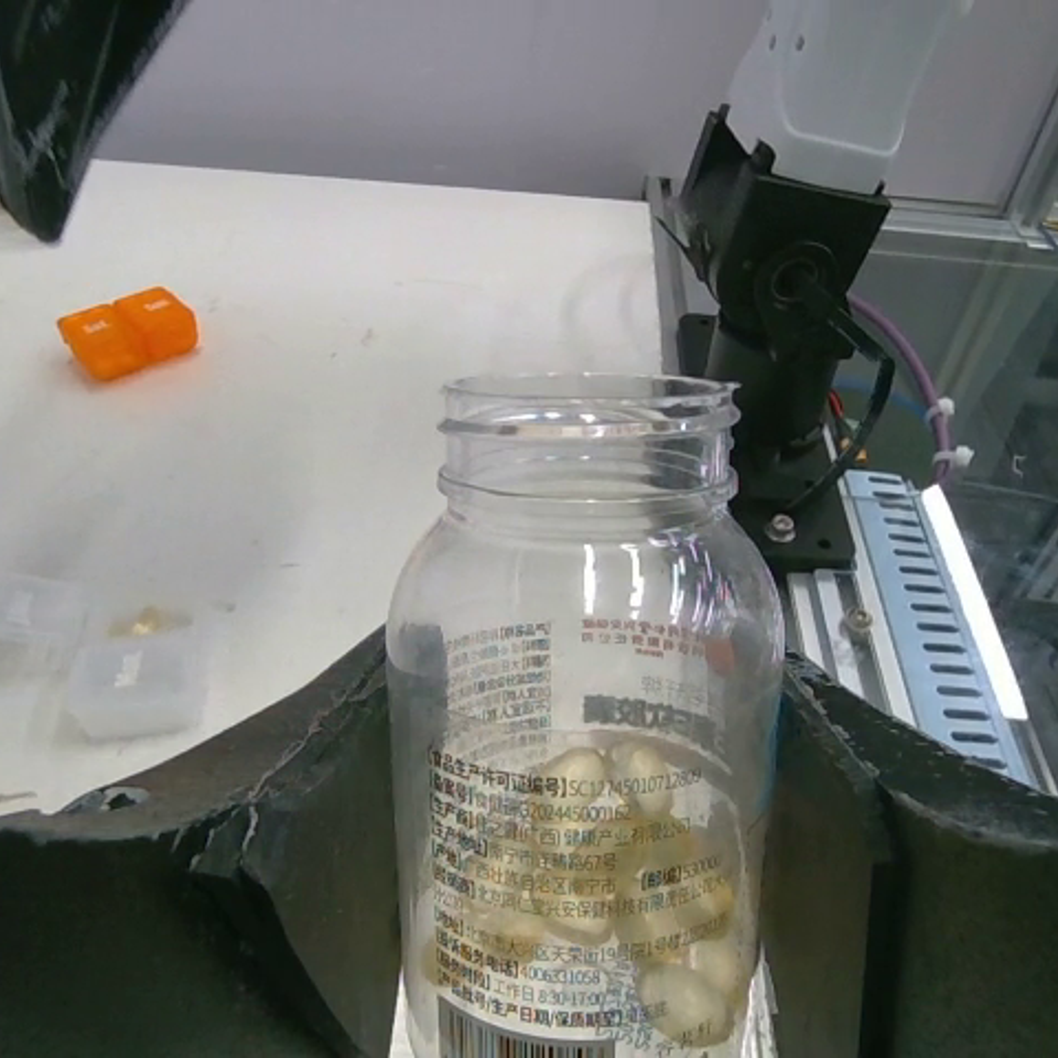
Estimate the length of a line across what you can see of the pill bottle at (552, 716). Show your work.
Actual size ≈ 4.8 cm
Opposite edges: (391, 716), (776, 716)
Size in the image = 776 - 391 = 385 px
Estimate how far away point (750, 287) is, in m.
0.35
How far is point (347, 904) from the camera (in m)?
0.10
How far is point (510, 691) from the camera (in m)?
0.10
